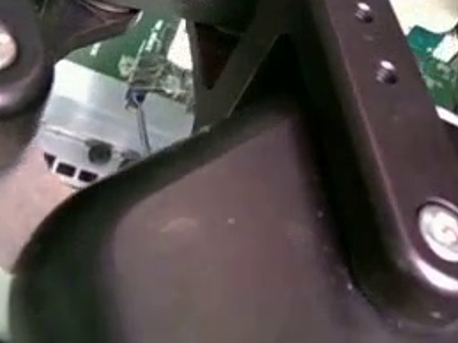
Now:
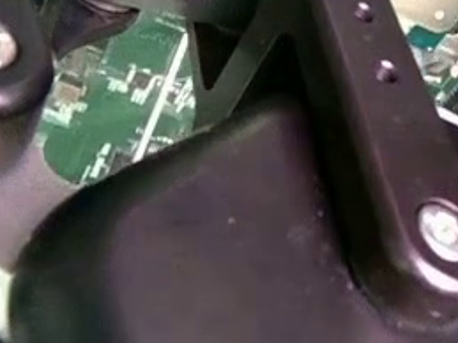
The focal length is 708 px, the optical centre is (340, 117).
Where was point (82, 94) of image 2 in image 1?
out of view
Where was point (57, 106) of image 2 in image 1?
out of view
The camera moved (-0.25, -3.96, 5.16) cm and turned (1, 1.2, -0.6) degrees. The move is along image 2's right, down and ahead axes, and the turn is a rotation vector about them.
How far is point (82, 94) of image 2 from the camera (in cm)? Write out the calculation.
Match in image 1: out of view, so can't triangulate
Depth ≈ 19.2 cm
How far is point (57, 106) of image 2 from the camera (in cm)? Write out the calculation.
Match in image 1: out of view, so can't triangulate
Depth ≈ 19.5 cm
